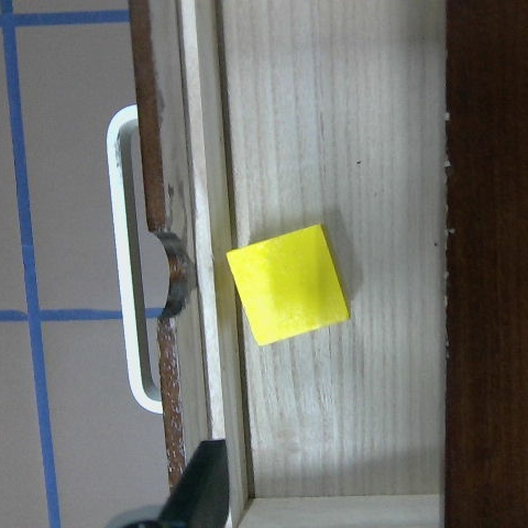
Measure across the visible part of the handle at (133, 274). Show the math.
Actual span: about 15.9 cm
Edge pixels: (120, 110), (145, 407)
Apparent span = sqrt((145 - 120)^2 + (407 - 110)^2) = 298 px
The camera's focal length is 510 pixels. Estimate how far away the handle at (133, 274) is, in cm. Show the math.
Depth = focal length * actual span / apparent span = 510 * 15.9 / 298 = 27.2 cm
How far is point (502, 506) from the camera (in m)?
0.223
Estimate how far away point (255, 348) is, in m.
0.306
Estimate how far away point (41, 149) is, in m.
0.417
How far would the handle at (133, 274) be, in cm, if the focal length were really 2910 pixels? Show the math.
Depth = focal length * actual span / apparent span = 2910 * 15.9 / 298 = 155.3 cm
